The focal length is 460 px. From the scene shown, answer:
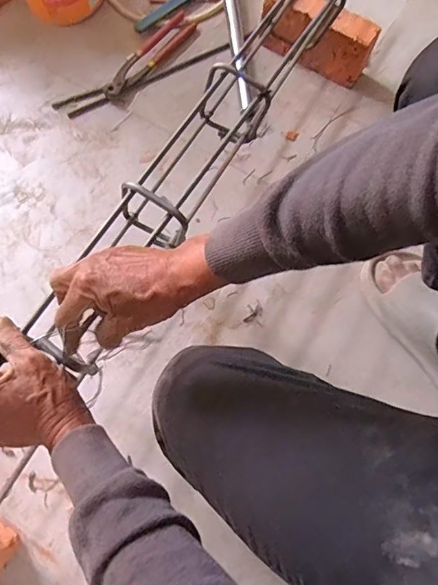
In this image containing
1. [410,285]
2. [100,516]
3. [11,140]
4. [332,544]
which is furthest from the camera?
[11,140]

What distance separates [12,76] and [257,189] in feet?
1.564

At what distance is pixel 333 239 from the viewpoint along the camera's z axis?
0.918 feet

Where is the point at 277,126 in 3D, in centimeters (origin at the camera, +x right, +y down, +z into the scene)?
(9.6, -27.7, 75.1)

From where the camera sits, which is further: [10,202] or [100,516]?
[10,202]

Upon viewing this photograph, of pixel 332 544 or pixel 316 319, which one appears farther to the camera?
pixel 316 319

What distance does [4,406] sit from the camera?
372mm

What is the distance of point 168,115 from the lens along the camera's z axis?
29.35 inches

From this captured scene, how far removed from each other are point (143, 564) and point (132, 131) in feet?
2.048

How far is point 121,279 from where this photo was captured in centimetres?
36.7

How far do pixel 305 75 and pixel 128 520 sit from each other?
0.731 m

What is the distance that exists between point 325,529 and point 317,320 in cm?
31.4

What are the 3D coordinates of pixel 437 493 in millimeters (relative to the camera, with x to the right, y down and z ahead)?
(156, 142, 358)

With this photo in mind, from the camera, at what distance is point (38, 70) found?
2.517 feet

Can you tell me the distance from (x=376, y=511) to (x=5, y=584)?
44.7 centimetres

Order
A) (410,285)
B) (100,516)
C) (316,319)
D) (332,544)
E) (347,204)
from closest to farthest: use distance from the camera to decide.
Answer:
1. (347,204)
2. (100,516)
3. (332,544)
4. (410,285)
5. (316,319)

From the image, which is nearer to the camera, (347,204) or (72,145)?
(347,204)

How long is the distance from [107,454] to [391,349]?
414mm

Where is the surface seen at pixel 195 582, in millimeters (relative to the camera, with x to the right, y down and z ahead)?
(-16, 182, 311)

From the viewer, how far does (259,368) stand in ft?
1.555

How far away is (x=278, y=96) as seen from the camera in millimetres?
761

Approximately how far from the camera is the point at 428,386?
0.623 m

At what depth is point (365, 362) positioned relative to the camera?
0.639 m
